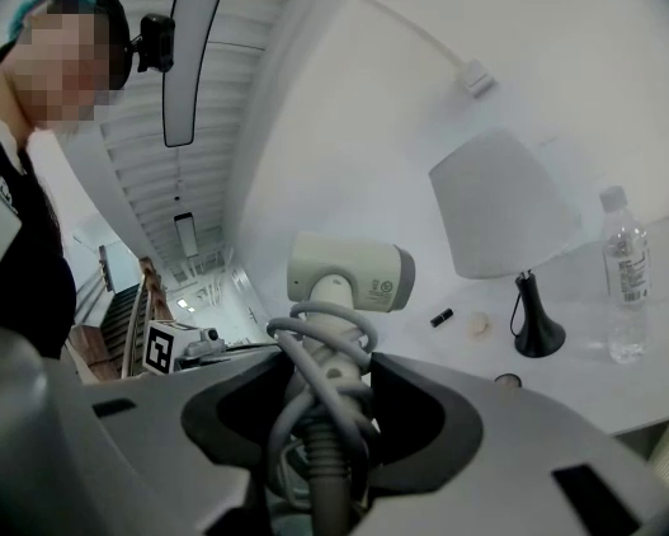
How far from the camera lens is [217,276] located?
4.667m

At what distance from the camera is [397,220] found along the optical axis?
2.524 feet

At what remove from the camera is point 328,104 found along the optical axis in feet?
2.547

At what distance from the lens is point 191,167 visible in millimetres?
1720

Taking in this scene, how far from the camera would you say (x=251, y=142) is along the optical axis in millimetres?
1457

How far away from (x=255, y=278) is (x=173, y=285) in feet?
10.627

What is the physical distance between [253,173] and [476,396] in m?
2.001

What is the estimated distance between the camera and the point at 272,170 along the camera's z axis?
135.8 cm

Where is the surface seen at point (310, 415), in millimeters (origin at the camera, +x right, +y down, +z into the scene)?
(-12, 74, 83)

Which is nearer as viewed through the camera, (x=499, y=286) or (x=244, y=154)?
(x=499, y=286)

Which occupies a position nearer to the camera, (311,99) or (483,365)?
(483,365)

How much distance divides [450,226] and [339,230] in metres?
0.808

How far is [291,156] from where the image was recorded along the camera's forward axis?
1128 mm

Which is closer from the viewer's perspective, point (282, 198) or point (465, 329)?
point (465, 329)

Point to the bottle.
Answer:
(625, 274)

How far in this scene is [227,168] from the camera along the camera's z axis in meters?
2.086

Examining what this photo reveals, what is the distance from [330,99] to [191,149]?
1.696 m

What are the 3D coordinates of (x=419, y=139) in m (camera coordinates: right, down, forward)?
(0.305, -0.460, 0.574)
